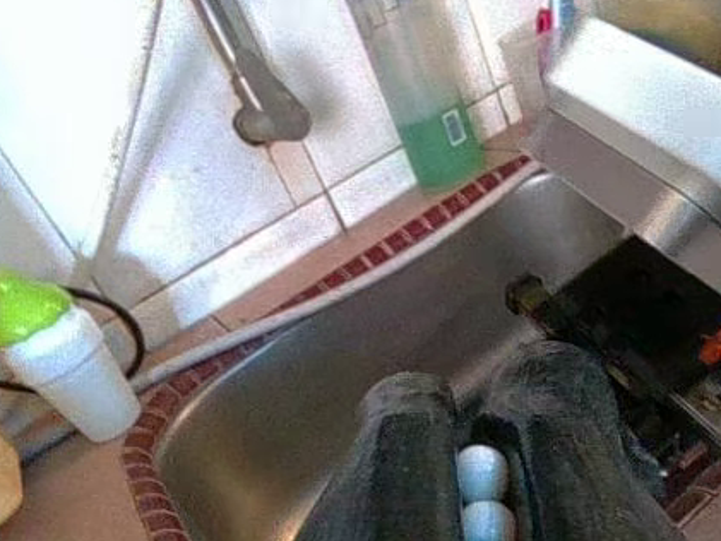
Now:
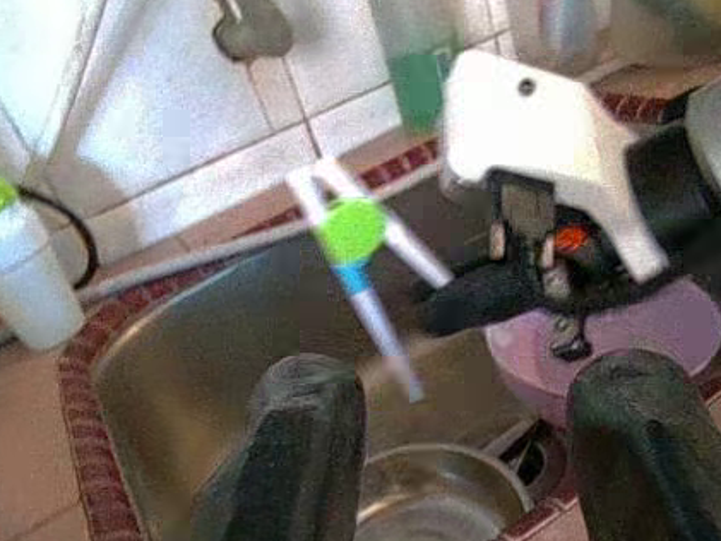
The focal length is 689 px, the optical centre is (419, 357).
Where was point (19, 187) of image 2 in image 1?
[68, 289]
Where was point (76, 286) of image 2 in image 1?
[128, 376]
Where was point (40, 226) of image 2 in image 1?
[94, 326]
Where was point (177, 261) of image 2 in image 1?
[219, 340]
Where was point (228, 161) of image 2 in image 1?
[256, 239]
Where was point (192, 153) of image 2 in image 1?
[222, 235]
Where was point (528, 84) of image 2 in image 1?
moved
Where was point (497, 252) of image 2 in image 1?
moved
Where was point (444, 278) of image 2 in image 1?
moved
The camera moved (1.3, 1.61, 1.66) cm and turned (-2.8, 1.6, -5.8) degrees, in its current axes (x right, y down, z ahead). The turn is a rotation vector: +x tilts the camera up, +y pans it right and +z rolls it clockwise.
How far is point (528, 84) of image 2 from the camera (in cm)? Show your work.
Same point in image 1: it moved, so can't triangulate
Depth by eye ≈ 22.5 cm
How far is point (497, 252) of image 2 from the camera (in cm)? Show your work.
Same point in image 1: it moved, so can't triangulate
Depth by eye ≈ 24.0 cm
